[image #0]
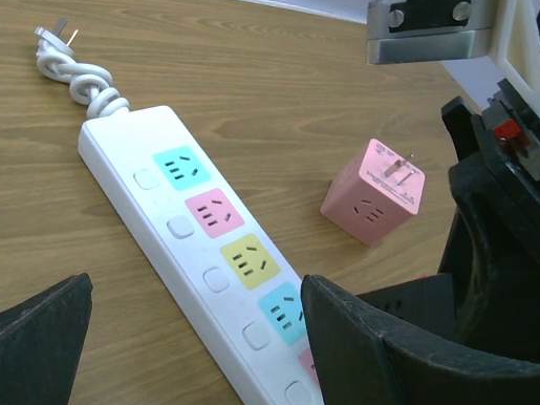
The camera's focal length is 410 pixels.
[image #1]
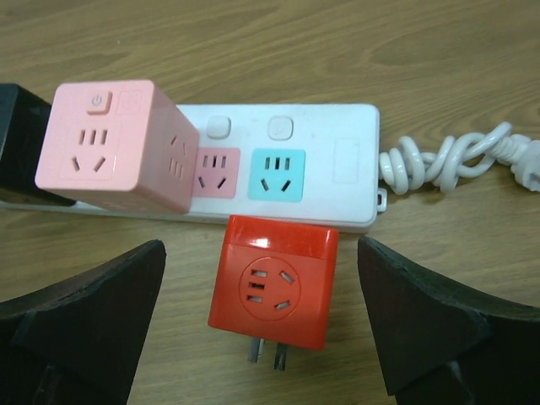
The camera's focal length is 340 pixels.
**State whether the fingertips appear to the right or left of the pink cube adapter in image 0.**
Left

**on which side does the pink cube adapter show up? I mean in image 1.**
Left

